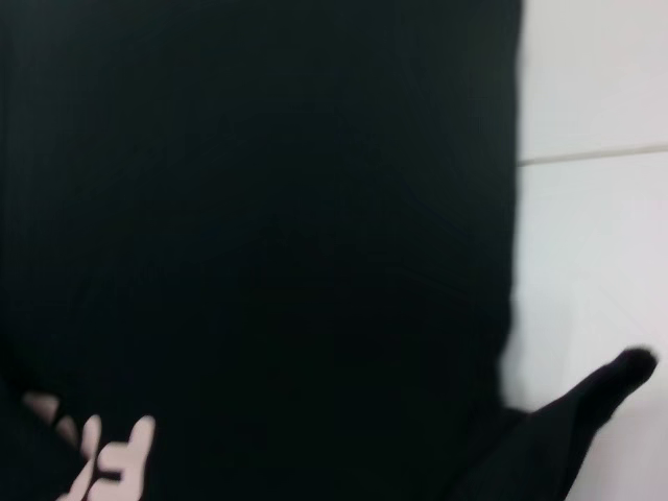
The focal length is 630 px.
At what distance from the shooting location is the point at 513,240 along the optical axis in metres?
0.314

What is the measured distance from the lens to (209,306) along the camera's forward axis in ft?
1.201

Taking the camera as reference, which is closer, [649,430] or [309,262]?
[649,430]

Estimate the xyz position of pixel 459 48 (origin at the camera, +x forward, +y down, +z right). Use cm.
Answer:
(39.1, -12.5, 7.4)

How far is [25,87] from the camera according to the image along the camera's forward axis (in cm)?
56.5

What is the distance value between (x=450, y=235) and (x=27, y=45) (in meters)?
0.480

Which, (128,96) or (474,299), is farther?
(128,96)

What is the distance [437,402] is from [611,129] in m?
0.163

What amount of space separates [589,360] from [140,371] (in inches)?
9.37

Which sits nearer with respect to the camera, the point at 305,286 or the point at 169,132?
the point at 305,286

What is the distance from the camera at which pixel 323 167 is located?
0.386 meters

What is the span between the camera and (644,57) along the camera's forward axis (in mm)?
336

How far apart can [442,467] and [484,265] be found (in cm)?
9.8

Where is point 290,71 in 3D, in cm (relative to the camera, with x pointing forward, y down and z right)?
(44.2, -12.6, -3.4)

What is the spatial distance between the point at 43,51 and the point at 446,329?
480mm

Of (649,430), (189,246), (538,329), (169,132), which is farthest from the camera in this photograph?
(169,132)

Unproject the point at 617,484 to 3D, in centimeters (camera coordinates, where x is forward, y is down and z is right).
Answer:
(24.5, 8.9, 10.7)

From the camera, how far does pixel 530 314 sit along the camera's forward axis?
0.957 feet

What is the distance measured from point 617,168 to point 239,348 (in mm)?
214

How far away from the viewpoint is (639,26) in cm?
34.8

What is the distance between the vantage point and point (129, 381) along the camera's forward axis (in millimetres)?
360

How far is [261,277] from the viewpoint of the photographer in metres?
0.362

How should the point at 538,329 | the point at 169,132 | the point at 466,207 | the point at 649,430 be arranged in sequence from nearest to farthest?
the point at 649,430 < the point at 538,329 < the point at 466,207 < the point at 169,132
